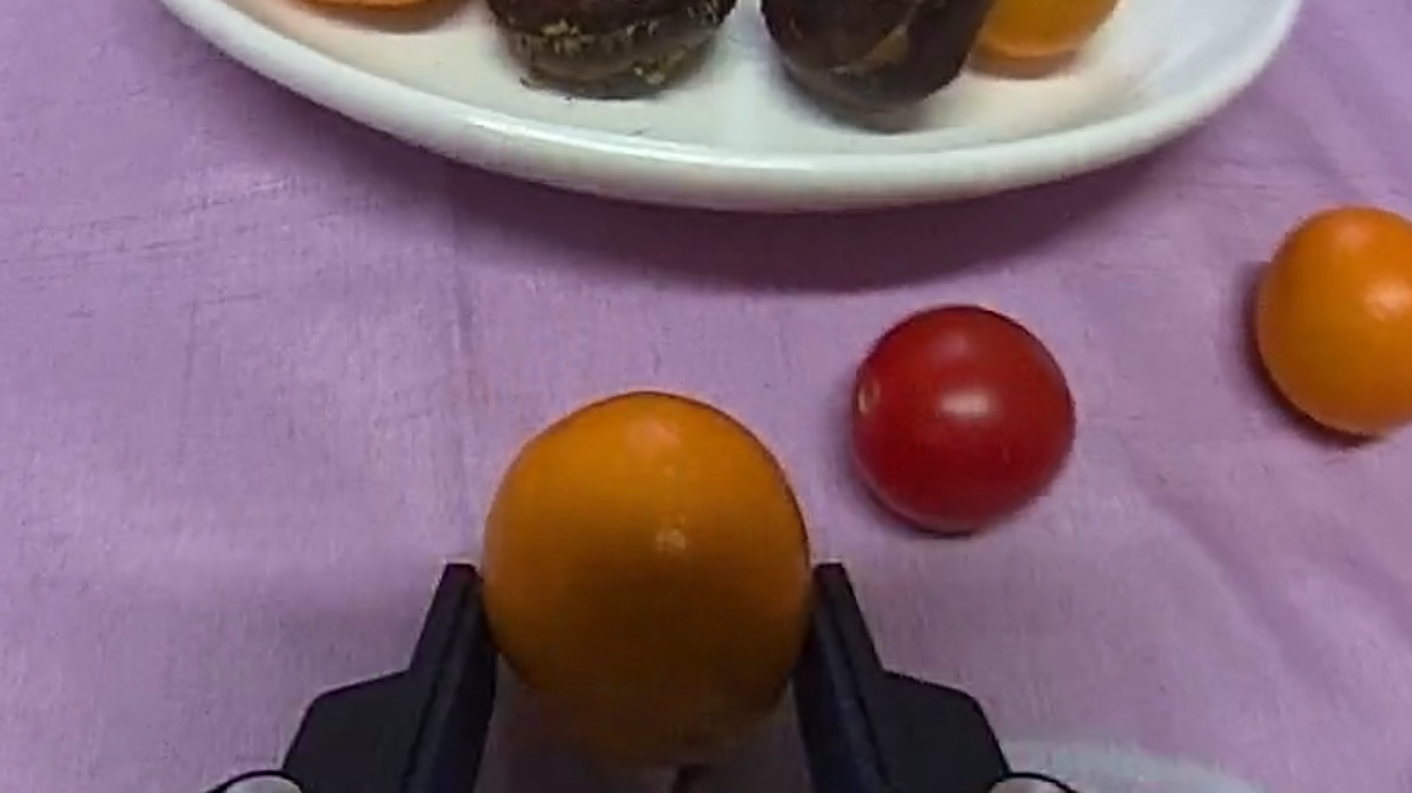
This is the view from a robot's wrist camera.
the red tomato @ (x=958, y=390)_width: 2.9 cm
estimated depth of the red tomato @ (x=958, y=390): 13.4 cm
